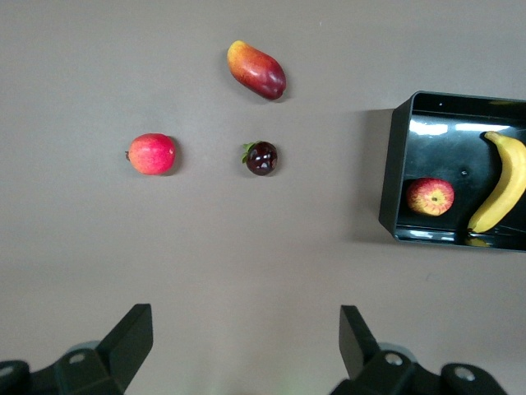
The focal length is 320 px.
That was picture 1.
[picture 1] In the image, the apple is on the right.
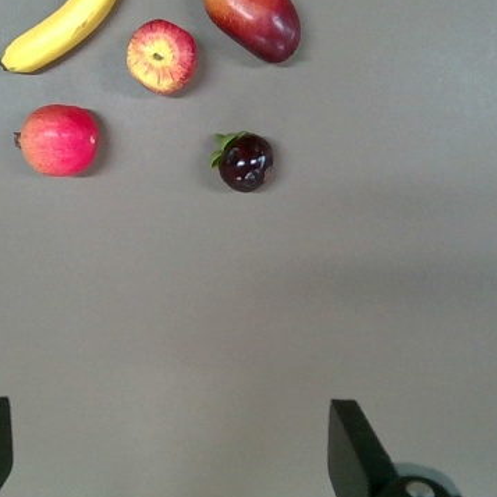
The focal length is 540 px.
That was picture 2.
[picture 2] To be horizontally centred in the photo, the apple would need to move right.
